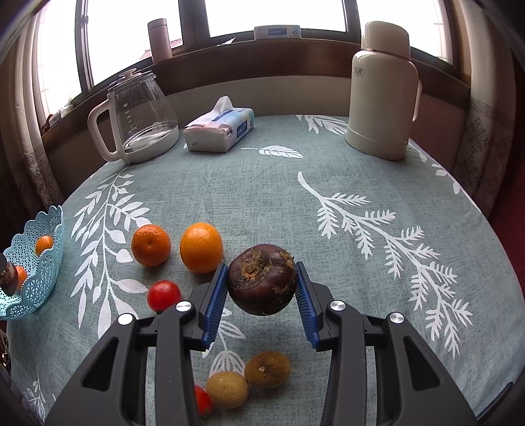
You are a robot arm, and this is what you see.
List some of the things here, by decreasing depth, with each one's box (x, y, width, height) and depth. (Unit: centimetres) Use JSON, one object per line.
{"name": "glass kettle", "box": [88, 68, 91, 96], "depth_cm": 35.1}
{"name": "tissue pack", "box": [183, 96, 71, 56], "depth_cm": 31.5}
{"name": "white thermos jug", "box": [346, 21, 76, 139], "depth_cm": 22.0}
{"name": "orange fruit", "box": [131, 224, 40, 43], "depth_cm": 16.1}
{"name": "orange fruit", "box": [179, 223, 44, 50], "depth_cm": 15.4}
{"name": "red cherry tomato", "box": [147, 280, 35, 32], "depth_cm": 13.0}
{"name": "small brown potato", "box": [244, 351, 47, 37], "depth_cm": 9.0}

